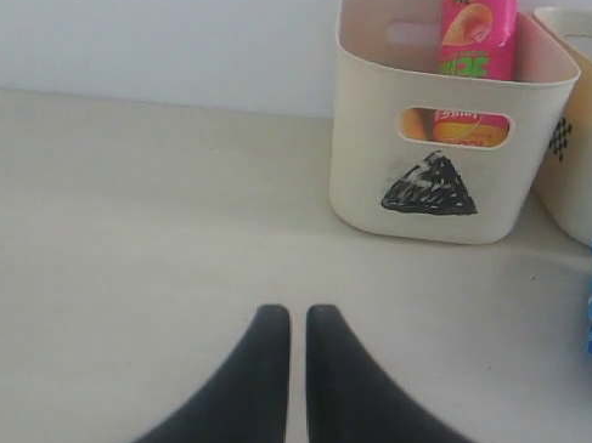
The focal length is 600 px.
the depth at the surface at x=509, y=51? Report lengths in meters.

0.524 m from the camera.

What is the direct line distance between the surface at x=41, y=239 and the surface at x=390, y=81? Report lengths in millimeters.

279 mm or so.

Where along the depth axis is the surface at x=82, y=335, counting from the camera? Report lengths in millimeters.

The camera is 373 mm from the surface at x=82, y=335.

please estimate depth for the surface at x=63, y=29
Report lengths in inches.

About 25.3 in from the camera.

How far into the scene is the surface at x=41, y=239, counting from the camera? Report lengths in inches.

Its depth is about 17.7 in.

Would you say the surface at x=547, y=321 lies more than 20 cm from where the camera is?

Yes

